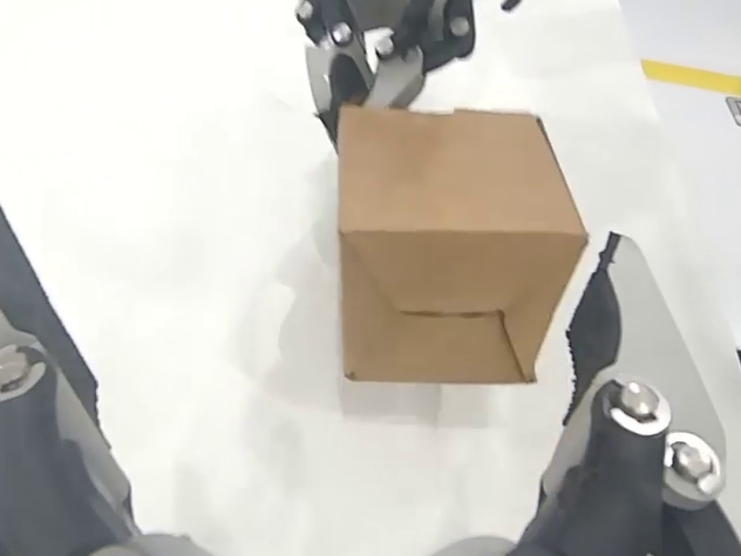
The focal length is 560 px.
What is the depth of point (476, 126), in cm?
22.3
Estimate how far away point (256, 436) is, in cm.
25.7
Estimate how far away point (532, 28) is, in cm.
53.3
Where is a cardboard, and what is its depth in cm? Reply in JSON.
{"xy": [461, 230], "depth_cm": 18.3}
